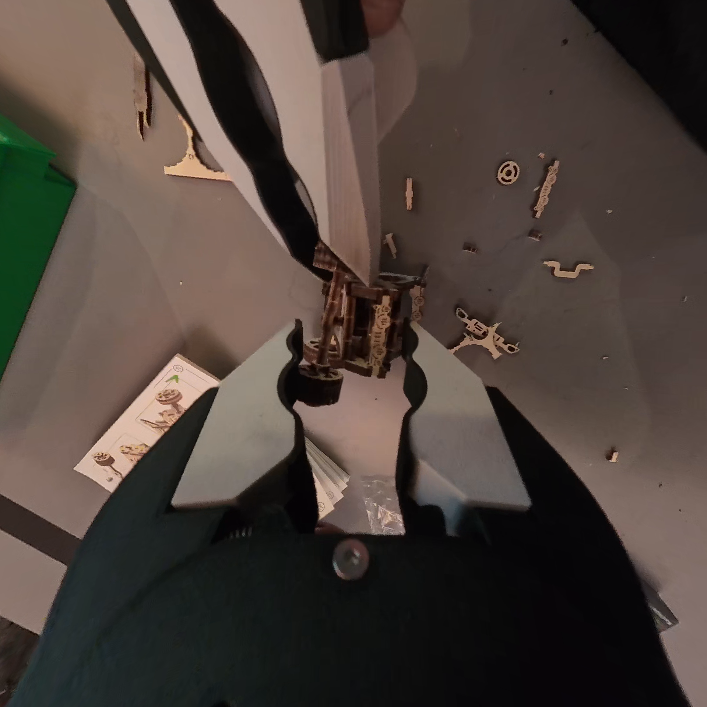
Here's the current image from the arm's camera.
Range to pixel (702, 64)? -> ~16.4 cm
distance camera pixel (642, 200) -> ~18.8 cm
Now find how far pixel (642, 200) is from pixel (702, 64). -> ~6.8 cm
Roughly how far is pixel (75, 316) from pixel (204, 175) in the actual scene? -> ~15.4 cm
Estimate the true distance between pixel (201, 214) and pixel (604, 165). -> ~26.2 cm
